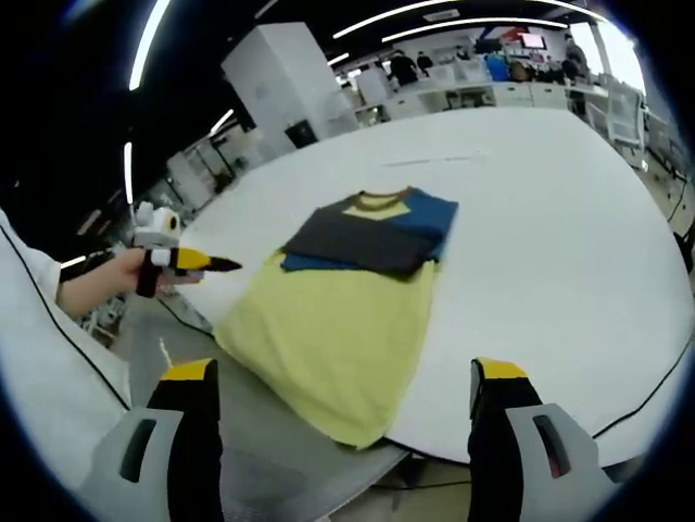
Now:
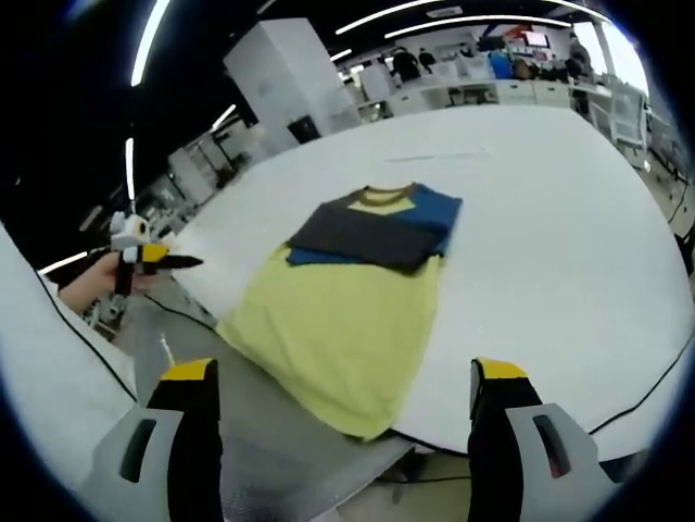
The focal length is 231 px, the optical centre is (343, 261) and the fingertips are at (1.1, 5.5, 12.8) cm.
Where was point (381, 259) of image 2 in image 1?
[376, 265]
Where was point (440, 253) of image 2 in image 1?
[435, 259]
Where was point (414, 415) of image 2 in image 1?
[408, 422]
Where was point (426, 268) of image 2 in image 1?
[421, 273]
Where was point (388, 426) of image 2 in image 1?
[382, 434]
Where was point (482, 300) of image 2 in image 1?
[478, 305]
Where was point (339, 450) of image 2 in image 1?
[332, 458]
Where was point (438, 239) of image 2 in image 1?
[433, 245]
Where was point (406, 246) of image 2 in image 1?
[401, 251]
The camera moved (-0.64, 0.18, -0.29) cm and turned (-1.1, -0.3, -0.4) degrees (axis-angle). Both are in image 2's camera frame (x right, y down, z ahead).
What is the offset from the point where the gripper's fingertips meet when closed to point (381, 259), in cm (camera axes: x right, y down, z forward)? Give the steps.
Same point in image 1: (376, 265)
Lens distortion: small
Corrected for the turn = (376, 265) rotated by (1.1, 0.3, 0.4) degrees = (377, 261)
Parallax in x = 377 - 381 = -4 px, too small to triangulate
Estimated depth: about 33.3 cm
Right of the camera = (x - centre x) * depth / focal length = (381 - 343) * 33.3 / 231 = 5.5 cm
Down from the camera = (y - centre y) * depth / focal length = (259 - 261) * 33.3 / 231 = -0.3 cm
From the fingertips = (right, down, depth) - fingertips = (5.5, -0.3, 33.3) - (1.1, 5.5, 12.8) = (4.4, -5.8, 20.5) cm
Would the fingertips close on that exact spot? no
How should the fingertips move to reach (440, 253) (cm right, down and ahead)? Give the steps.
Same point in image 1: (435, 259)
Lens distortion: small
Corrected for the turn = (435, 259) rotated by (1.1, 0.3, 0.4) degrees = (436, 255)
Parallax in x = 436 - 440 = -4 px, too small to triangulate
Estimated depth: about 28.7 cm
Right of the camera: about 12.8 cm
Down from the camera: about -1.0 cm
From the fingertips = (right, down, depth) - fingertips = (12.8, -1.0, 28.7) - (1.1, 5.5, 12.8) = (11.7, -6.5, 15.9) cm
Would the fingertips close on that exact spot? no
